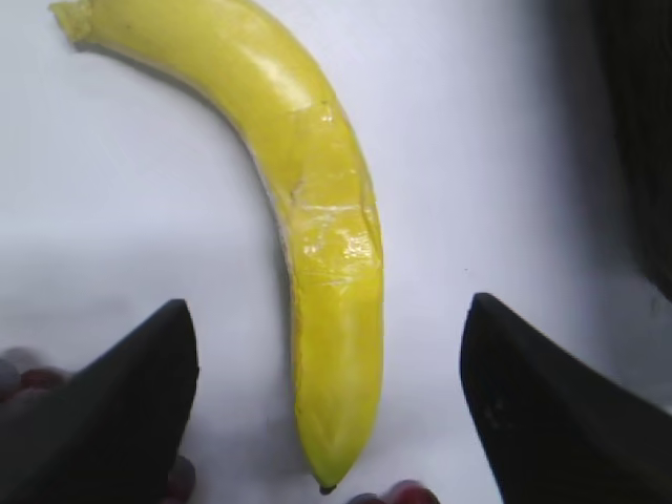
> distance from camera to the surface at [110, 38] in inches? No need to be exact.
The surface at [110, 38] is at a depth of 6 inches.
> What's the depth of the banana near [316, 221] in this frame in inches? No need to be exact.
Judging by eye, the banana near [316, 221] is 6 inches from the camera.
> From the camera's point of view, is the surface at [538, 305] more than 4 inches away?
yes
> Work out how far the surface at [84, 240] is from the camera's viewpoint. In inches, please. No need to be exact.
The camera depth at the surface at [84, 240] is 7 inches.
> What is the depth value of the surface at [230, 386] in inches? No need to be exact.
Judging by eye, the surface at [230, 386] is 7 inches from the camera.
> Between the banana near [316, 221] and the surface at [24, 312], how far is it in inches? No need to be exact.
Straight-line distance, the surface at [24, 312] to the banana near [316, 221]: 4 inches.
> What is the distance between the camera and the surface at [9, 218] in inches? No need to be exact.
The image puts the surface at [9, 218] at a depth of 7 inches.
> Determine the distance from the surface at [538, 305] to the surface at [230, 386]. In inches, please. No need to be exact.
The straight-line distance between the surface at [538, 305] and the surface at [230, 386] is 5 inches.
